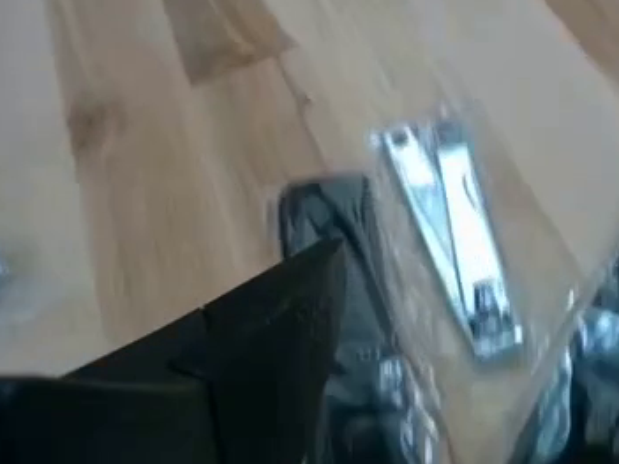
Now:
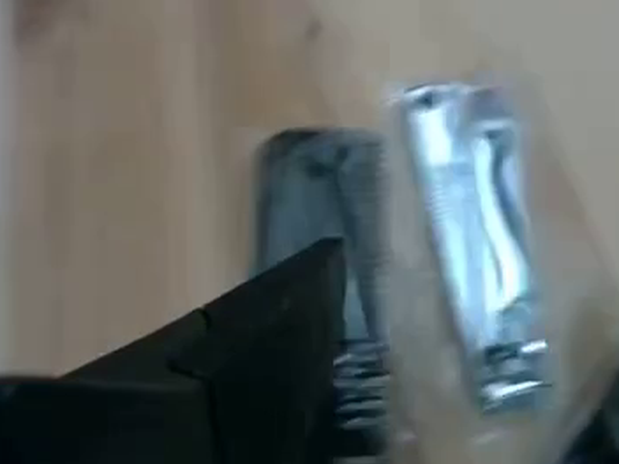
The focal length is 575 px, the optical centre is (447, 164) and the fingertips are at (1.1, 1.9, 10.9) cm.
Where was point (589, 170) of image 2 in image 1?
[535, 170]
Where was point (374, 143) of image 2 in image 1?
[363, 181]
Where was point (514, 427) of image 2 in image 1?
[503, 377]
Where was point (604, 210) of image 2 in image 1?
[551, 200]
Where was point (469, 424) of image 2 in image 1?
[469, 378]
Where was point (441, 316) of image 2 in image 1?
[434, 298]
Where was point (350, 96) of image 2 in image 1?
[339, 147]
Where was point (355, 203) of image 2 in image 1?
[357, 229]
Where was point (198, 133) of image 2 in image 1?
[228, 199]
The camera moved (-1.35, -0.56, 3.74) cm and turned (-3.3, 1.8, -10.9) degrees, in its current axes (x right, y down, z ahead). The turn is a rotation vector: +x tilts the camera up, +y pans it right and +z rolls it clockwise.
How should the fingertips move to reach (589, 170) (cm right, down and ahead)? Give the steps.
In image 1: (535, 170)
Lens distortion: small
Corrected for the turn = (535, 170) rotated by (3.3, -1.8, 10.9) degrees = (517, 152)
Disparity in x = 517 - 589 = -72 px
Pixels from centre = 517 - 447 = 70 px
Depth = (focal length · move right - pixels from centre · move ahead) / disparity = (575 · (-1.35) - 70 · 3.74) / (-72) = (-776.25 - 261.8) / (-72) = -1038.05 / (-72) = 14.4 cm
Right of the camera = (x - centre x) · depth / focal length = (589 - 447) · 14.4 / 575 = 3.6 cm
Down from the camera = (y - centre y) · depth / focal length = (170 - 164) · 14.4 / 575 = 0.2 cm
Offset = (right, down, depth) - fingertips = (3.6, 0.2, 14.4) - (1.1, 1.9, 10.9) = (2.5, -1.7, 3.5) cm
Would closing now pinch that exact spot? no
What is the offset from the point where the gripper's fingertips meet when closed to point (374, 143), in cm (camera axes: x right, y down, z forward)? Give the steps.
In image 1: (363, 181)
Lens distortion: small
Corrected for the turn = (363, 181) rotated by (3.3, -1.8, 10.9) degrees = (346, 130)
Disparity in x = 346 - 374 = -28 px
Pixels from centre = 346 - 447 = -101 px
Depth = (focal length · move right - pixels from centre · move ahead) / disparity = (575 · (-1.35) - (-101) · 3.74) / (-28) = (-776.25 - (-377.74)) / (-28) = -398.51 / (-28) = 14.2 cm
Right of the camera = (x - centre x) · depth / focal length = (374 - 447) · 14.2 / 575 = -1.8 cm
Down from the camera = (y - centre y) · depth / focal length = (143 - 164) · 14.2 / 575 = -0.5 cm
Offset = (right, down, depth) - fingertips = (-1.8, -0.5, 14.2) - (1.1, 1.9, 10.9) = (-2.9, -2.4, 3.3) cm
Would closing now pinch that exact spot? no
